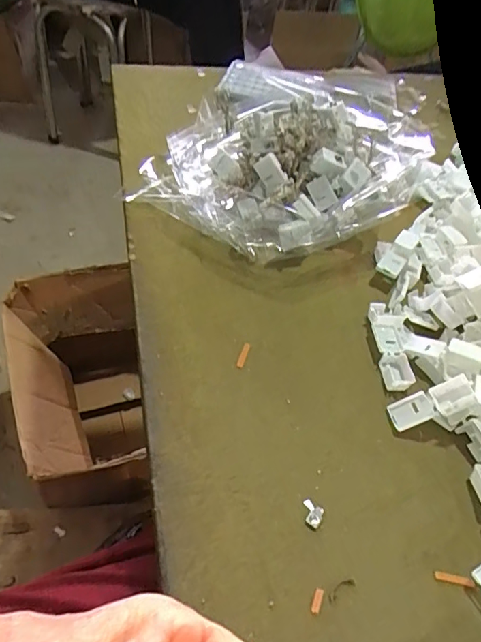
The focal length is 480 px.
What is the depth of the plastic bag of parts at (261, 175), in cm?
45.1
